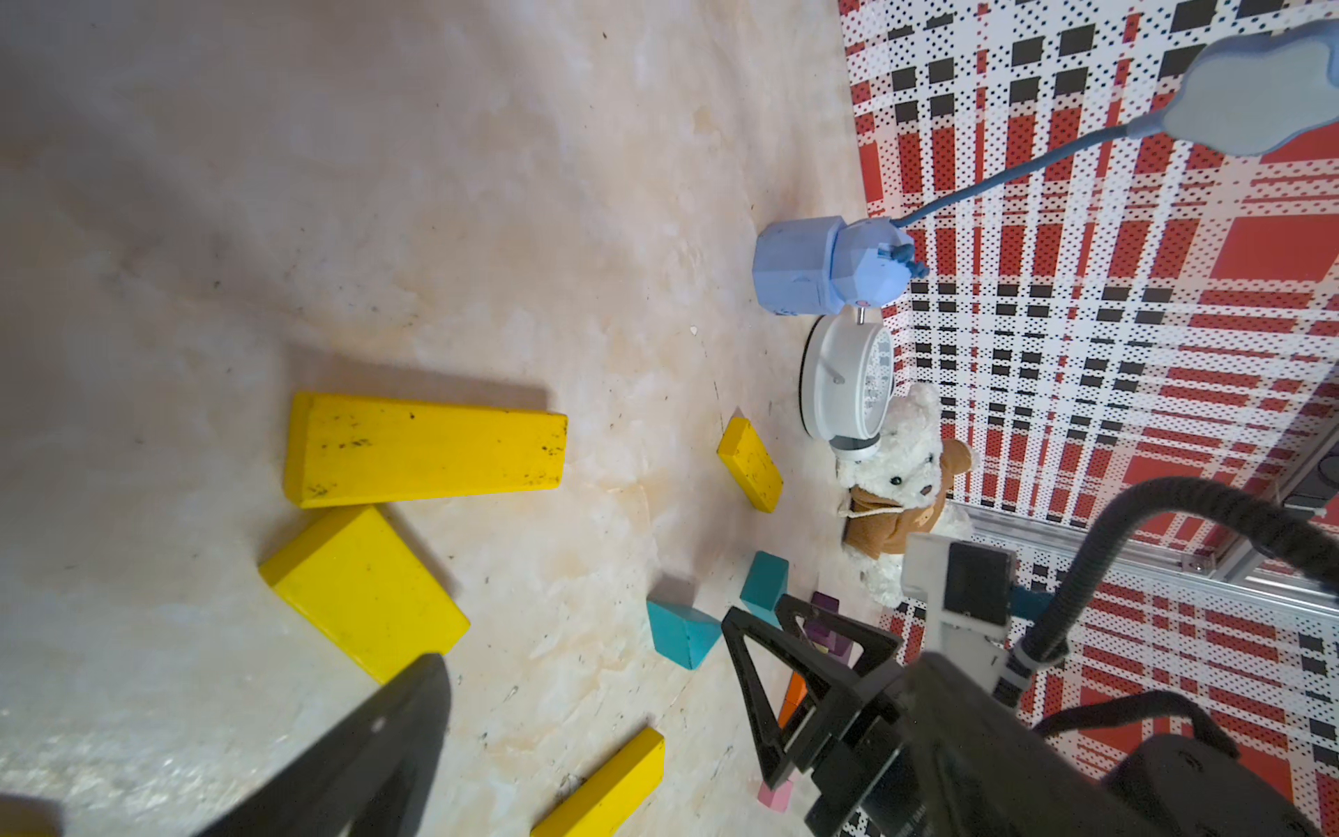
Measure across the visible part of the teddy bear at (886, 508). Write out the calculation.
Actual size: about 19.9 cm
Opposite edges: (843, 549), (958, 440)
Size in pixels = sqrt((958 - 843)^2 + (549 - 440)^2) = 158 px
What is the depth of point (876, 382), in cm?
47.1
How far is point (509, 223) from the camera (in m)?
0.181
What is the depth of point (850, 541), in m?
0.589
